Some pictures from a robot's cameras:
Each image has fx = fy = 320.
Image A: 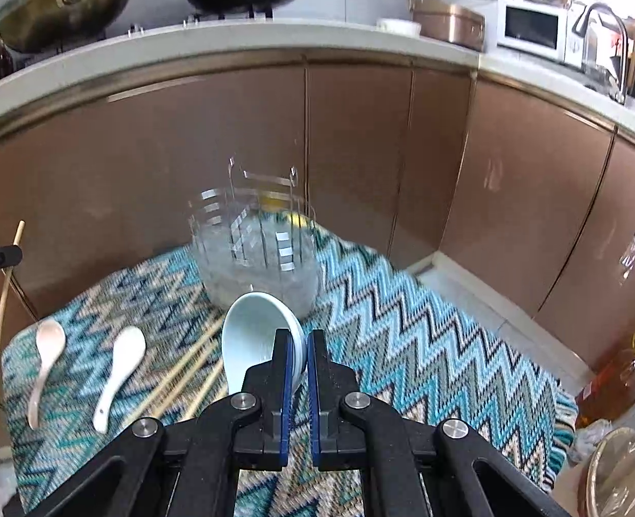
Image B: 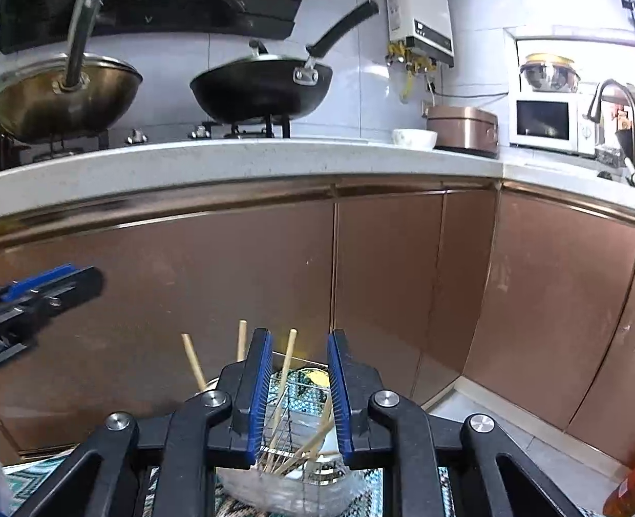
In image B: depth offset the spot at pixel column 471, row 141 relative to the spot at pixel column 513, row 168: 14.3 inches.
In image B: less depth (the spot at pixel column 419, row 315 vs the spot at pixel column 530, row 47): The spot at pixel column 419, row 315.
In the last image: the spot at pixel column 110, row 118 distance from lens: 17.9 inches.
